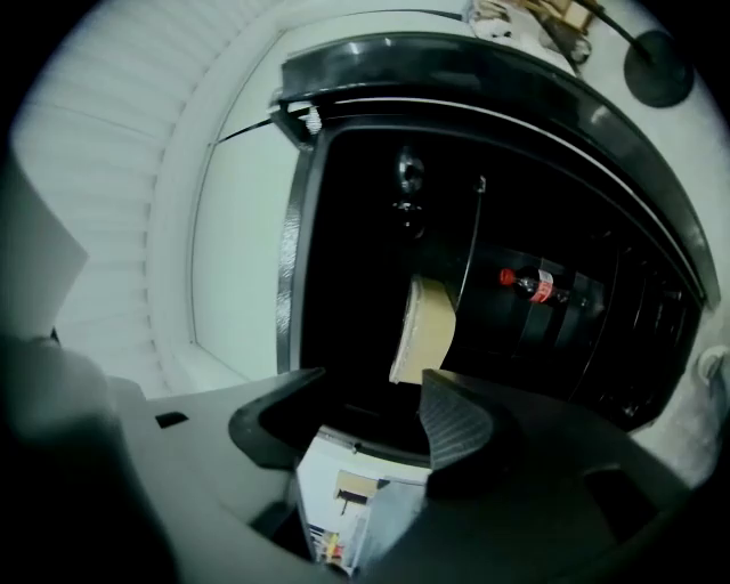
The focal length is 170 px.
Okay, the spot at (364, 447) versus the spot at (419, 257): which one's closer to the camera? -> the spot at (364, 447)
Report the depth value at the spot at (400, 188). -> ~166mm
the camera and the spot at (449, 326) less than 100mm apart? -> no
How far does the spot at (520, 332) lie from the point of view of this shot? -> ~356mm
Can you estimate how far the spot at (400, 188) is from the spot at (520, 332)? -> ~464mm
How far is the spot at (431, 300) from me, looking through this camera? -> ~171mm
